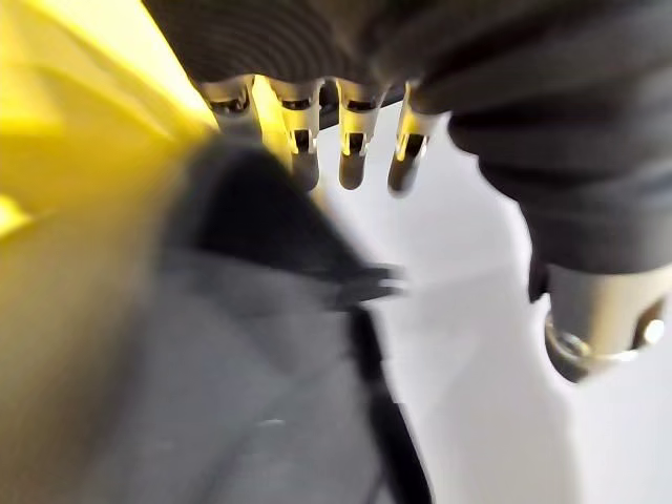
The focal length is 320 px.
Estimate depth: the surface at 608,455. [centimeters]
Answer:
Roughly 55.2 cm.
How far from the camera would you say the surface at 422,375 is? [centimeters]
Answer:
The camera is 59.2 cm from the surface at 422,375.
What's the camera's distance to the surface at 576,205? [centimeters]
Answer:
It's 6.2 cm away.
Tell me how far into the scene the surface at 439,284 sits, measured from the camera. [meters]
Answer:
Approximately 0.616 m.
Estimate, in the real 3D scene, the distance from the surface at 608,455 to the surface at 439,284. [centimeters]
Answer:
I'd say 41.4 cm.
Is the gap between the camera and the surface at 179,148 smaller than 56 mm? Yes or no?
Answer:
No
